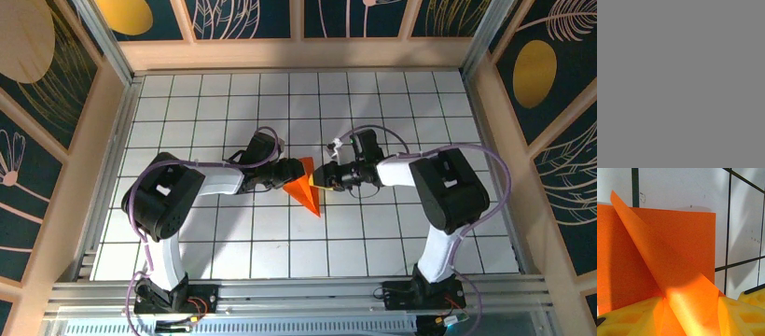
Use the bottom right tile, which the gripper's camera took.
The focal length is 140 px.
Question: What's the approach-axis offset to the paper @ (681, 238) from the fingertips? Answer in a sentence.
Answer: The remaining forward travel before the fingers are even with the paper @ (681, 238) is 2.8 cm.

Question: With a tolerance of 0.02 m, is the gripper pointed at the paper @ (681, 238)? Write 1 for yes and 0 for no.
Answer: 0

